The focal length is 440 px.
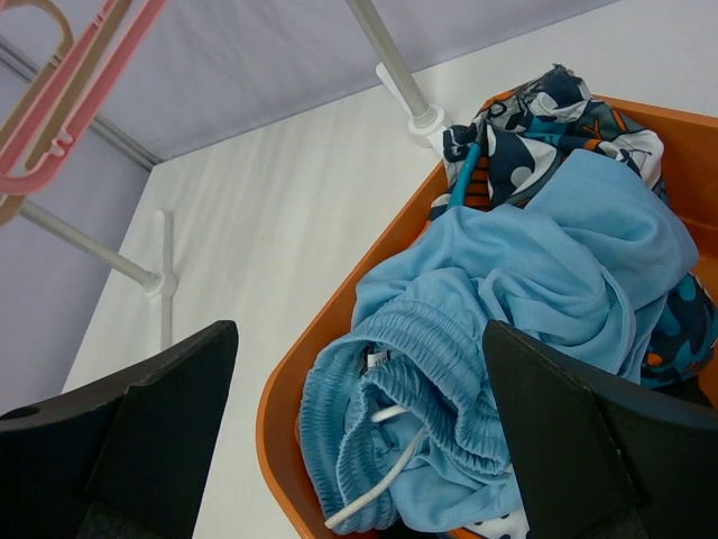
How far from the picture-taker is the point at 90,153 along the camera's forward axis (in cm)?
91.6

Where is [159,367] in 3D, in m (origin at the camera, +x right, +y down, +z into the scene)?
(-0.047, 0.022, 0.101)

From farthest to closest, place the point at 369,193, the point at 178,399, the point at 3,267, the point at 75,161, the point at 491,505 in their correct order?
the point at 75,161, the point at 3,267, the point at 369,193, the point at 491,505, the point at 178,399

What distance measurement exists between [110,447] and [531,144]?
34.1 centimetres

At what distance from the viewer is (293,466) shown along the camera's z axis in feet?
1.134

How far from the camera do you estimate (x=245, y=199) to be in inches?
30.85

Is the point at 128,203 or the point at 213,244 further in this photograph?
the point at 128,203

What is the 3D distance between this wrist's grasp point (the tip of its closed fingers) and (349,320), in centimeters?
23.2

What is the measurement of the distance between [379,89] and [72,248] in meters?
0.670

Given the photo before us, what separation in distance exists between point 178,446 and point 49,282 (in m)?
0.901

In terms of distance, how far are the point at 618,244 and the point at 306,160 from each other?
57.3cm

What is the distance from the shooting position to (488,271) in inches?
12.05

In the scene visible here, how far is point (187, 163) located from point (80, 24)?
0.296 m

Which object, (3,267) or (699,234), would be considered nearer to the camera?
(699,234)

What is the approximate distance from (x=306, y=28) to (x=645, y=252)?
2.071 feet

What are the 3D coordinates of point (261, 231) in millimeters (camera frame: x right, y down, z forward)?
(-166, -70, 719)

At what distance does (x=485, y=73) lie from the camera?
2.106 feet

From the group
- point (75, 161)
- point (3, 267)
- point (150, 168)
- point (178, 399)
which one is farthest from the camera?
point (150, 168)

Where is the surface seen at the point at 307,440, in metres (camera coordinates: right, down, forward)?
(-0.046, 0.136, 0.360)

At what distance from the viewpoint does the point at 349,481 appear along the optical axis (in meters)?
0.300

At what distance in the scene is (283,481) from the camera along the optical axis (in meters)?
0.318

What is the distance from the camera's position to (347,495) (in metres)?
0.294

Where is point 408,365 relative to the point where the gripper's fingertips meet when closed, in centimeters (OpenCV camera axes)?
(3.4, 4.5, 16.4)

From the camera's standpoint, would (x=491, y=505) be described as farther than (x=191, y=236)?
No

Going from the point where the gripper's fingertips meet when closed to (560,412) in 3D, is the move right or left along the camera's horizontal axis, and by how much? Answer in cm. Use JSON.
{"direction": "right", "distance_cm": 4.4}

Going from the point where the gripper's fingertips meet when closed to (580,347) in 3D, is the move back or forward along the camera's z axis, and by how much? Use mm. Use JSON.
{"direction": "forward", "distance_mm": 101}

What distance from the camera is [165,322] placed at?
28.40 inches
